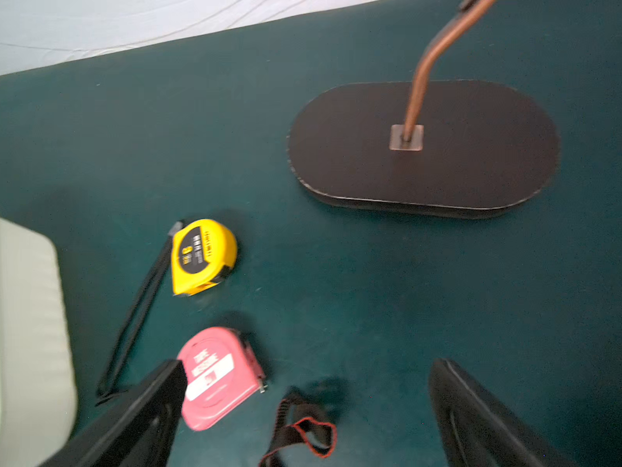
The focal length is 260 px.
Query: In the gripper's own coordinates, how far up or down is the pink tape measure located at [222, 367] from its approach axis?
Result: 8.9 cm down
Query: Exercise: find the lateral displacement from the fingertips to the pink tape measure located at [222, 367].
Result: 6.3 cm left
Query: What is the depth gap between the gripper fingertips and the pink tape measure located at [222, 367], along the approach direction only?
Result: about 7.2 cm
